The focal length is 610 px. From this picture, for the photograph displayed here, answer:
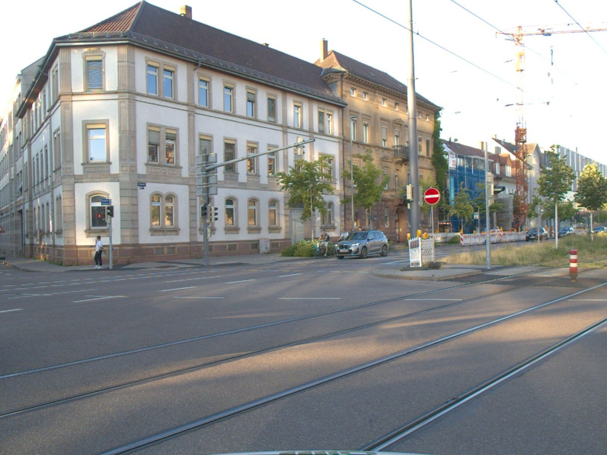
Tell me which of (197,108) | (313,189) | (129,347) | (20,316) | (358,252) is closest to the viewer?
(129,347)

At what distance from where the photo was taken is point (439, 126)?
7136 centimetres

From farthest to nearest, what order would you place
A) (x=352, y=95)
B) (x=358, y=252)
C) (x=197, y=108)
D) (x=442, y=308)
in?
1. (x=352, y=95)
2. (x=197, y=108)
3. (x=358, y=252)
4. (x=442, y=308)

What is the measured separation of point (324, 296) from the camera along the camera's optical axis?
47.4ft

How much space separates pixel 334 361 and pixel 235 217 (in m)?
35.8

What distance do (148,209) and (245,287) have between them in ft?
64.7

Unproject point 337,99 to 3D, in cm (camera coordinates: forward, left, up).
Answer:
(5355, -296, 1072)

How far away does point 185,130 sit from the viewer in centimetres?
3815

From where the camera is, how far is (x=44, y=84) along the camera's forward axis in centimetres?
4251

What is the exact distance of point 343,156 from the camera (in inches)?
2134

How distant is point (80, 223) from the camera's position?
34.7m

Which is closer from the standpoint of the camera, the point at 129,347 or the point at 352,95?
the point at 129,347

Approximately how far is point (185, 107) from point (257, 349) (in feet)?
105

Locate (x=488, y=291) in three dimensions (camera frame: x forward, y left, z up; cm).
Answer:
(1456, -437, -144)

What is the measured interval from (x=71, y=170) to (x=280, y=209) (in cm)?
1647

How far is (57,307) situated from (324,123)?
3992 cm

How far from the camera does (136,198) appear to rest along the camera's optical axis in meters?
34.8

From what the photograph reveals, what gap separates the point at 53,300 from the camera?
627 inches

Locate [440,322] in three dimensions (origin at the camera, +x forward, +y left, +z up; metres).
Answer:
(9.97, -2.22, -1.47)

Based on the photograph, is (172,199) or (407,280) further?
(172,199)

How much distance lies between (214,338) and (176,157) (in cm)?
3006

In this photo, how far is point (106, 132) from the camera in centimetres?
3472

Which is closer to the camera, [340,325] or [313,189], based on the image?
[340,325]
